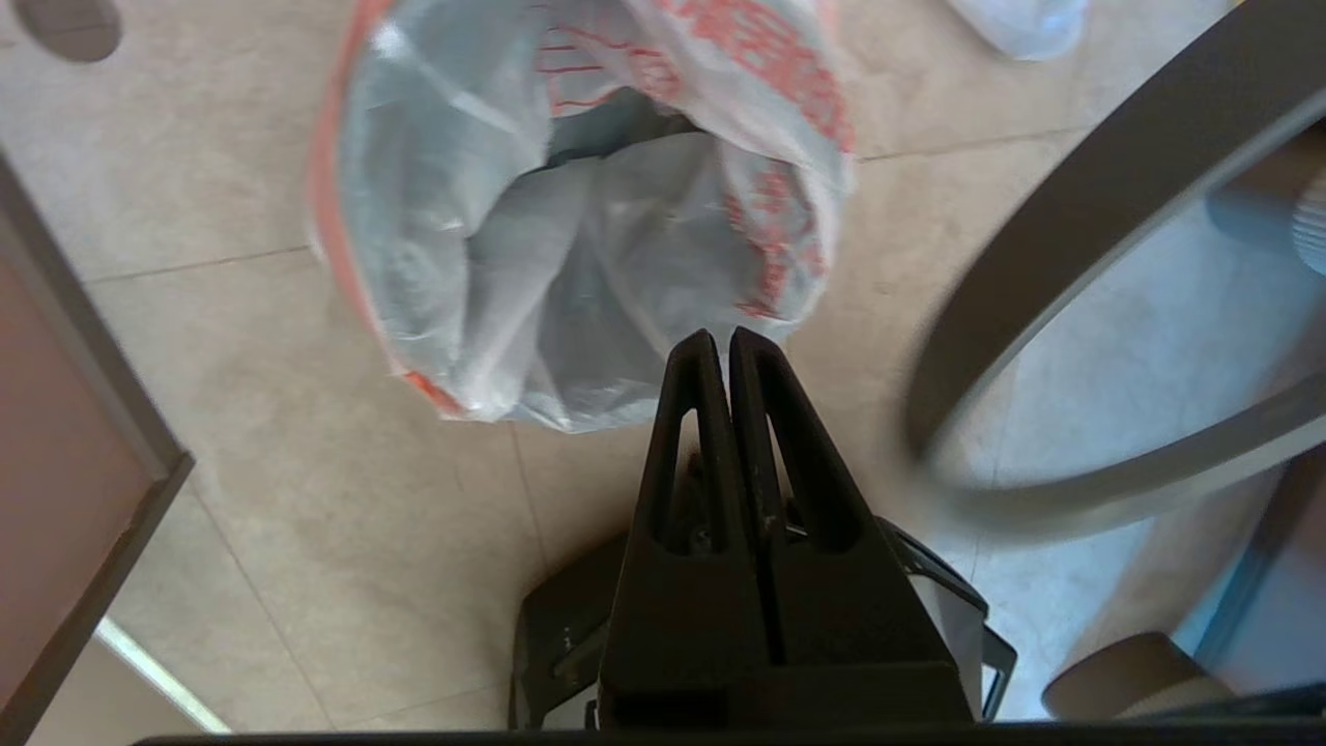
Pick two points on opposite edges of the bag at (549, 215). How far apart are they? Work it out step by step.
Actual size ≈ 25.5 cm
Opposite edges: (312, 215), (839, 215)
Size in pixels = 839 - 312 = 527 px
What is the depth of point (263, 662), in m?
0.771
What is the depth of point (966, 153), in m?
0.691
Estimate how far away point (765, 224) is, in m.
0.355
